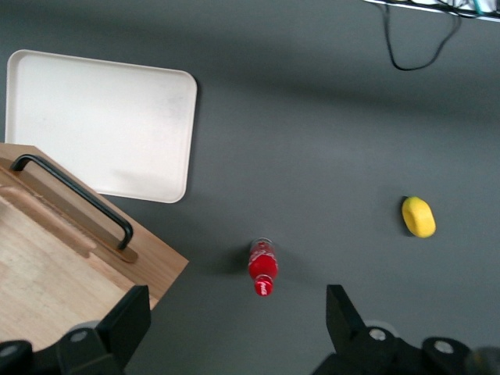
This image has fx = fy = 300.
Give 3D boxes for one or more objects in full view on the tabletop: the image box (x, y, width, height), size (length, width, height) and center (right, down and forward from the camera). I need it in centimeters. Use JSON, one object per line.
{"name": "red soda bottle", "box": [248, 238, 30, 58], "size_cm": [4.8, 4.2, 18.8], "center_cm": [2.3, 13.4, 55.3]}
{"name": "yellow lemon", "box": [402, 196, 34, 42], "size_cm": [7.9, 4.3, 5.4], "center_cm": [33.8, 5.9, 60.5]}

